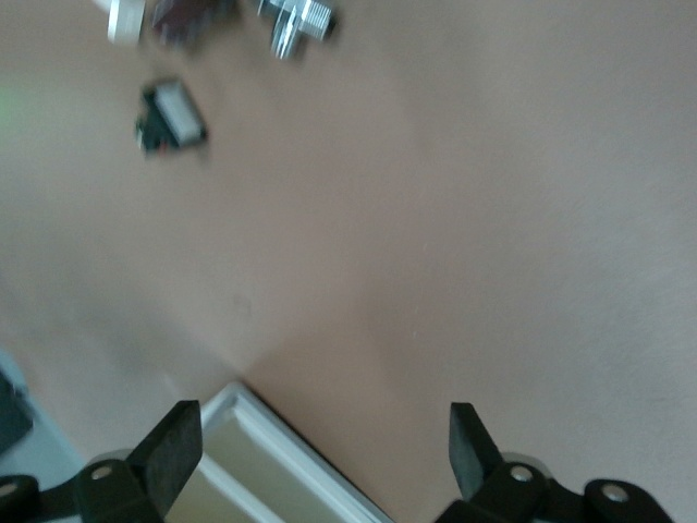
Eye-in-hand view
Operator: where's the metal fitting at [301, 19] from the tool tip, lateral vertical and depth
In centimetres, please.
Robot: 2.2 centimeters left, 21.0 centimeters up, 12.1 centimeters forward
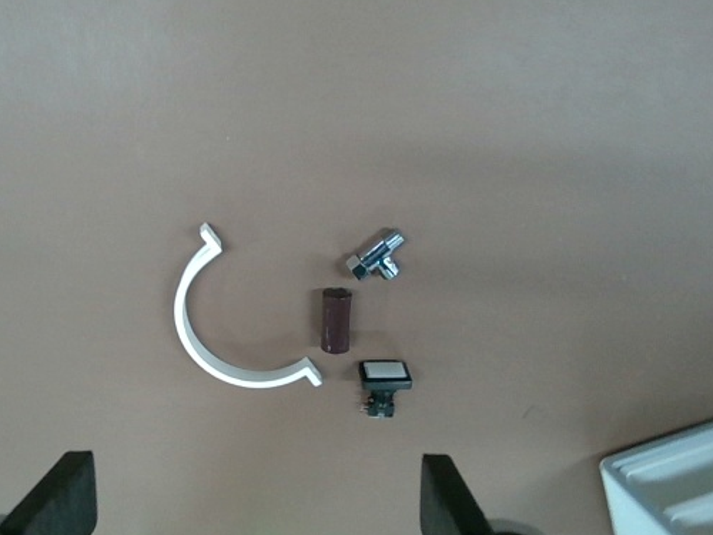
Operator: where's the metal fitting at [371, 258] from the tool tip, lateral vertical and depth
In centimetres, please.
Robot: 8.5 centimeters right, 4.6 centimeters up, 37.3 centimeters forward
